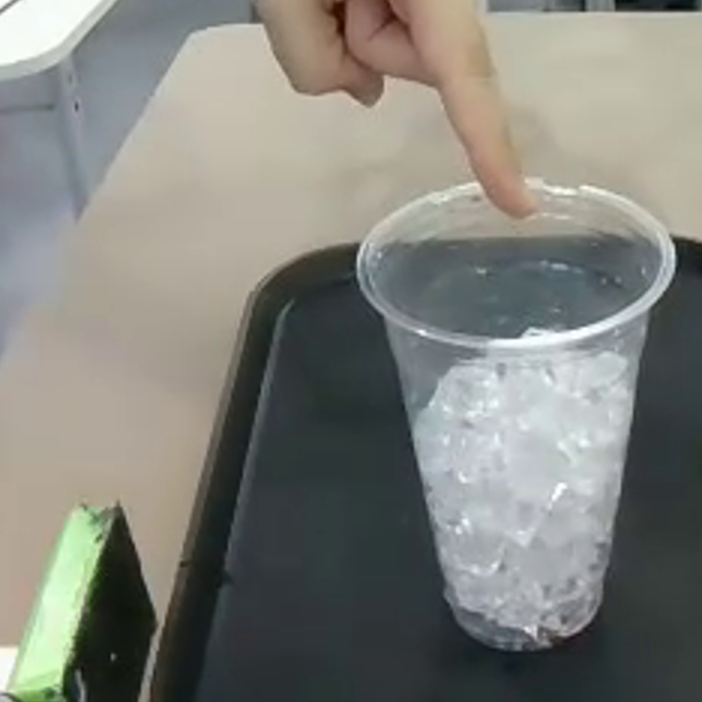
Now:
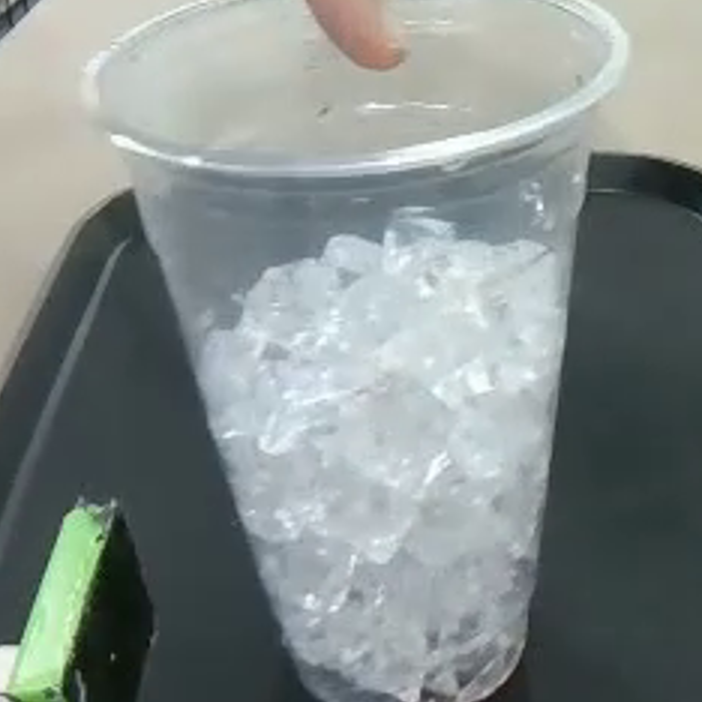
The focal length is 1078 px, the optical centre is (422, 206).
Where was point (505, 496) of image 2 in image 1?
[596, 505]
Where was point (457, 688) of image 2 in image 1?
[560, 625]
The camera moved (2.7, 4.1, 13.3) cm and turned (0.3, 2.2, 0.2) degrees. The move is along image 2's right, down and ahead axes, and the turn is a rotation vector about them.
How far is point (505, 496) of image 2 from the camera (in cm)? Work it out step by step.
Match in image 1: (596, 505)
Lens distortion: too large to triangulate
Estimated depth: about 20.0 cm
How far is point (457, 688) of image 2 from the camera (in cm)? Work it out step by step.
Match in image 1: (560, 625)
Lens distortion: too large to triangulate
Estimated depth: about 22.4 cm
